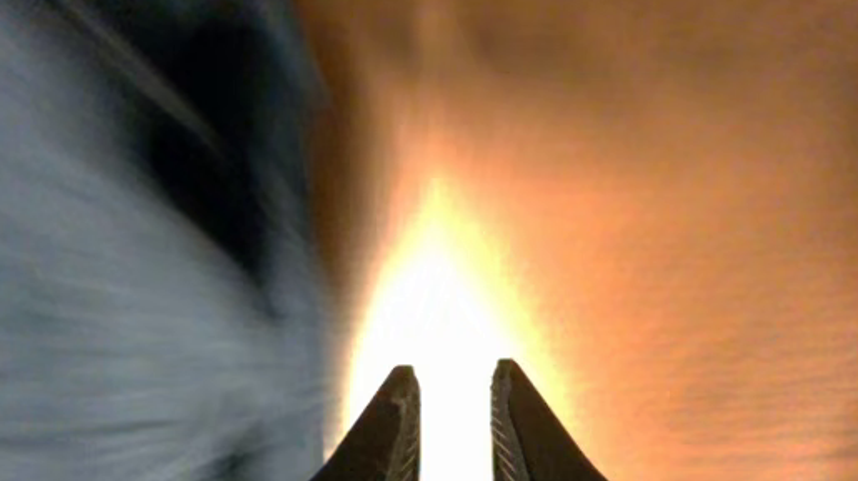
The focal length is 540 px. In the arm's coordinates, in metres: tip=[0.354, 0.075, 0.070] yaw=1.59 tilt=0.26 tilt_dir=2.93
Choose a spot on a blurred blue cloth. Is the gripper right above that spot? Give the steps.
Blurred blue cloth: at (75, 247)
Going straight down, the gripper lands at: (437, 273)
Error right in the picture ≈ -0.115 m
Error up in the picture ≈ 0.009 m
Picture right, in the arm's axes = (cos(yaw), sin(yaw)) = (cos(1.59), sin(1.59)) = (-0.019, 1.000)
Picture up, in the arm's axes = (-sin(yaw), cos(yaw)) = (-1.000, -0.019)
Move = error right · picture right + error up · picture up = -0.115 · (-0.019, 1.000) + 0.009 · (-1.000, -0.019) = (-0.007, -0.115) m
Target = tip + move = (0.354, 0.075) + (-0.007, -0.115) = (0.347, -0.040) m
Distance to move = √((-0.007)² + (-0.115)²) = 0.115 m
Lined up (within 0.02 m)? 0.115 ≥ 0.02, so no
